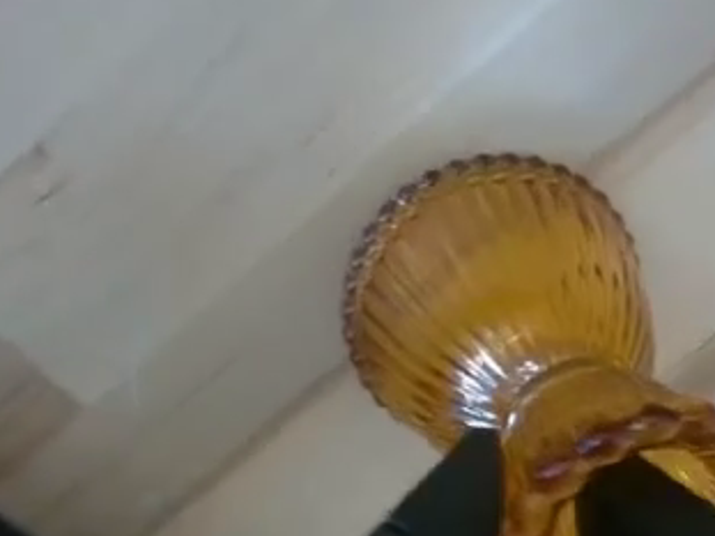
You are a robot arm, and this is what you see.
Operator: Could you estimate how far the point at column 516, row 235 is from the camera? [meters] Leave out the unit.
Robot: 0.136
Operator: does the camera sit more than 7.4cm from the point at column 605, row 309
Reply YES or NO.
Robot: YES
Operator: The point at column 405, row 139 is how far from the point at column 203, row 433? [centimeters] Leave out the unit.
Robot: 8.0
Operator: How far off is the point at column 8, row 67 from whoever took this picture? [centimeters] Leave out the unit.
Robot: 14.9
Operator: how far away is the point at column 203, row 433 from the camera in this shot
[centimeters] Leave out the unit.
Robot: 17.4
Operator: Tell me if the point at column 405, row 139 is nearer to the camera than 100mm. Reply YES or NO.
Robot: NO
